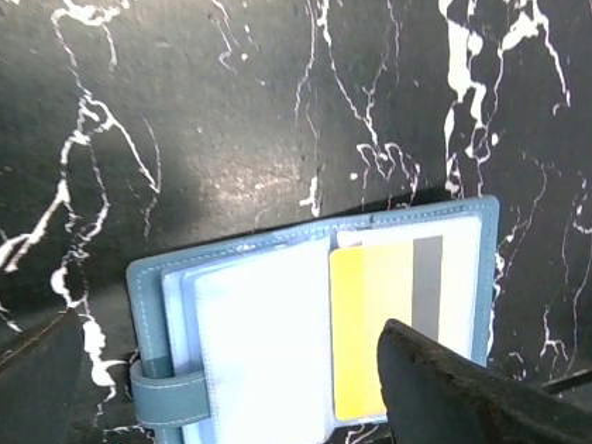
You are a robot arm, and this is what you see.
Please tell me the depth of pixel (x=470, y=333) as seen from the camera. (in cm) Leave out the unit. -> 25.6
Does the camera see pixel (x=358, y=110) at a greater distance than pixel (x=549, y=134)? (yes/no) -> no
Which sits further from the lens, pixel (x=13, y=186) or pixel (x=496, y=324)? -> pixel (x=496, y=324)
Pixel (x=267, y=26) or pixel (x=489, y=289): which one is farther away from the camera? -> pixel (x=489, y=289)
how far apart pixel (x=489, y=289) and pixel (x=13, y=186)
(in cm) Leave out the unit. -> 20.0
